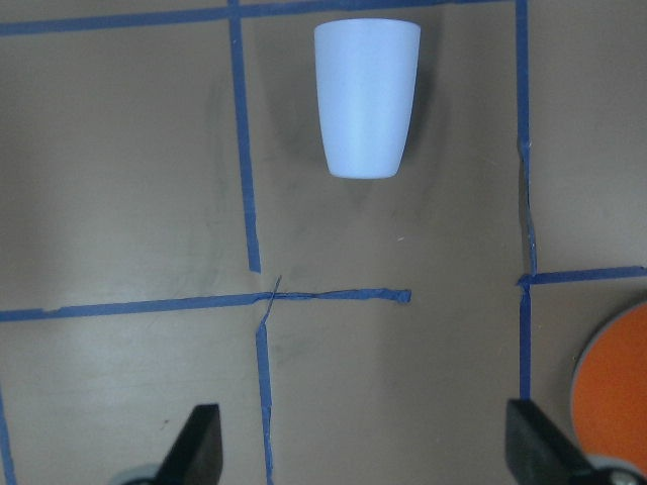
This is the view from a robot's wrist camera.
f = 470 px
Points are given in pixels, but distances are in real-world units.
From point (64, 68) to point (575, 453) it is 0.438 metres.
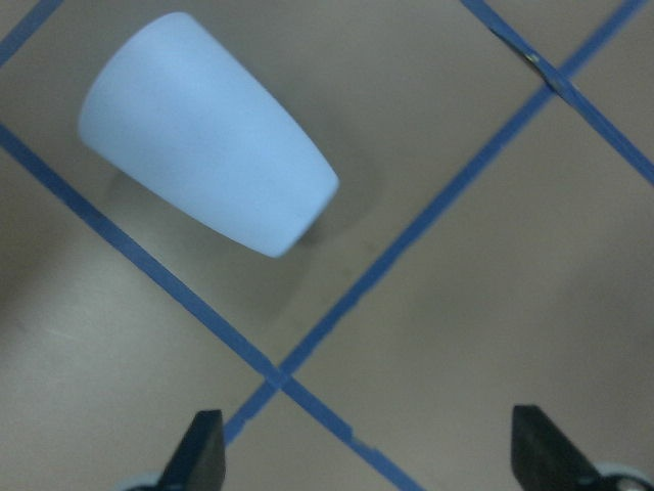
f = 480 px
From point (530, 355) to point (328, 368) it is 0.122 metres.
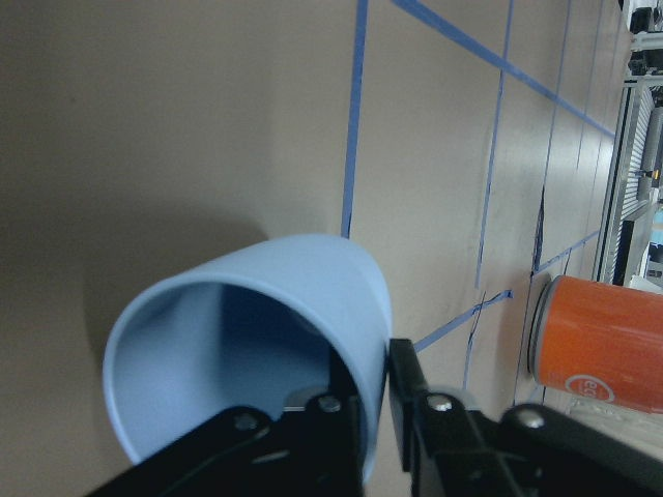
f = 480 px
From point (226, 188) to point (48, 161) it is 0.070 metres.
